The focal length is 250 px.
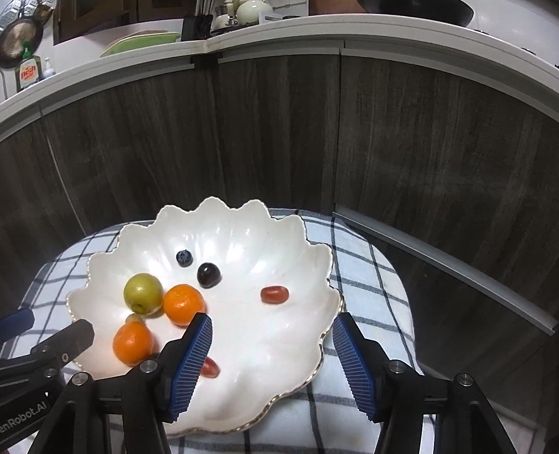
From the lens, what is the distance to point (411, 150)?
14.38 inches

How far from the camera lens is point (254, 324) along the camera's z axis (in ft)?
0.811

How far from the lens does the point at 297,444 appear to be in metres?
0.148

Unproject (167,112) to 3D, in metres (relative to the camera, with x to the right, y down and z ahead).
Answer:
(-0.276, -0.296, 0.543)

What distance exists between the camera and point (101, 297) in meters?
0.232

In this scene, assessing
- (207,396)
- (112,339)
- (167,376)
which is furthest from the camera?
(112,339)

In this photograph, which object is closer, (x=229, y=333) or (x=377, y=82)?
(x=229, y=333)

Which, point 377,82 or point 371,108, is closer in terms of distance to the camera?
point 377,82

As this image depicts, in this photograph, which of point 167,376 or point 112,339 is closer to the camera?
point 167,376

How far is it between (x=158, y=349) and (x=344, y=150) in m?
0.441

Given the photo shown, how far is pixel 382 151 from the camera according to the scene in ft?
1.328

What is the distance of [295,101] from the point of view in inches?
18.54

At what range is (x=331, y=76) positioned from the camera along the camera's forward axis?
39.1 centimetres

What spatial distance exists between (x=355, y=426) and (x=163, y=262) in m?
0.298

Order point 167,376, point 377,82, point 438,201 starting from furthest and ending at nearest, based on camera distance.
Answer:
point 438,201 > point 377,82 > point 167,376

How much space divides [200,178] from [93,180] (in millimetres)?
318

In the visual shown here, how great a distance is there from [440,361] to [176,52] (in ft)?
3.343

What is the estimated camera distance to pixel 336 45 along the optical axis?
0.350m

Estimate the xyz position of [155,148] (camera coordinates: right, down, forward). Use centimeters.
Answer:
(-31.0, -20.3, 55.8)

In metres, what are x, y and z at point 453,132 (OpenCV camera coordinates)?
(0.267, -0.152, 0.299)

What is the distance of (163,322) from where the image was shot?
24.6cm

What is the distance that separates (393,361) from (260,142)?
0.584 metres

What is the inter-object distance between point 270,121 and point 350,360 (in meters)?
0.540
